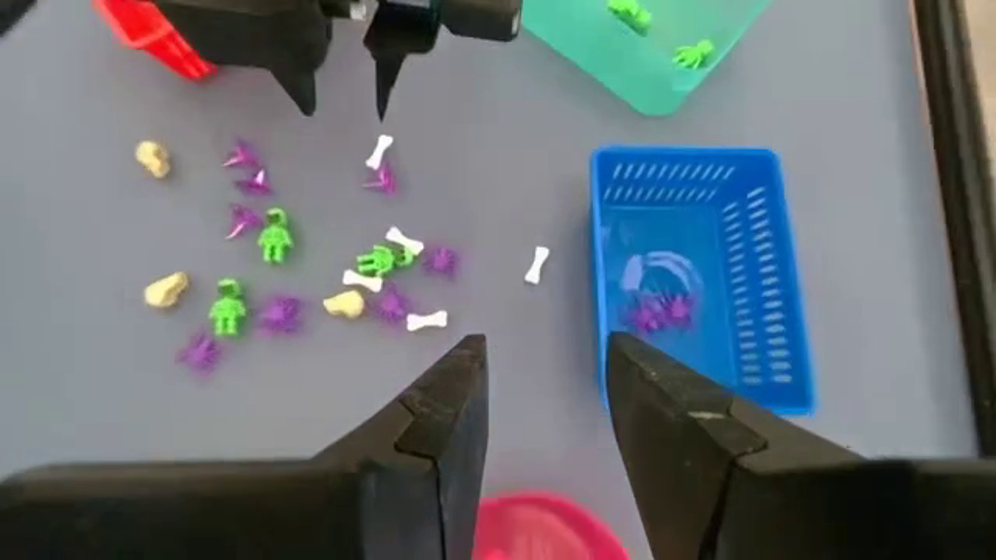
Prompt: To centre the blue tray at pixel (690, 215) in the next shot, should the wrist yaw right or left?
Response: right

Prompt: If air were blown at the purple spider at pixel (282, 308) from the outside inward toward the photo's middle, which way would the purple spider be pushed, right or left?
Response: right

